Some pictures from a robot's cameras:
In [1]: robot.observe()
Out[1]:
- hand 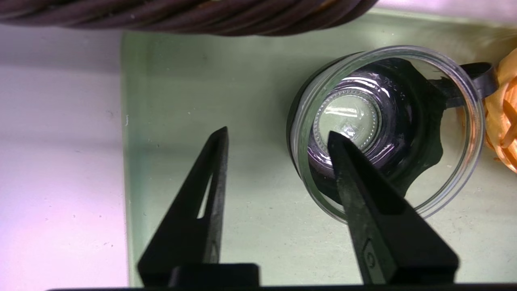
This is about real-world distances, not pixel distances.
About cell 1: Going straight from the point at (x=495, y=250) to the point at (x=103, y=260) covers 26.6 cm.
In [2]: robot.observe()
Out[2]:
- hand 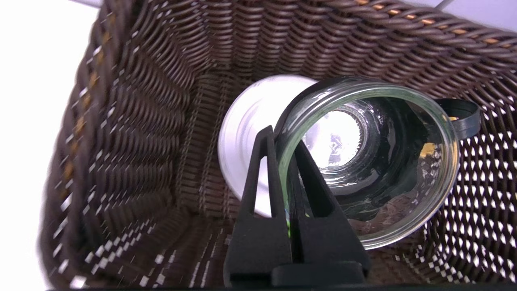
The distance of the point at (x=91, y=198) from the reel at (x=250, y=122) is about 11.4 cm.
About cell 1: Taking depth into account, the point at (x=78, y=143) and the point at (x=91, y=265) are 8.0 cm apart.
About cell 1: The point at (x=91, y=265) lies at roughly 16.5 cm from the camera.
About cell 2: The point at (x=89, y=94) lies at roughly 13.3 cm from the camera.
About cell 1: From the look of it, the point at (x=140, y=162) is 14.9 cm from the camera.
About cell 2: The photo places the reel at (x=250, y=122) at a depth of 20.0 cm.
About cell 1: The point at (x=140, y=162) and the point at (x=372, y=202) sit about 12.3 cm from each other.
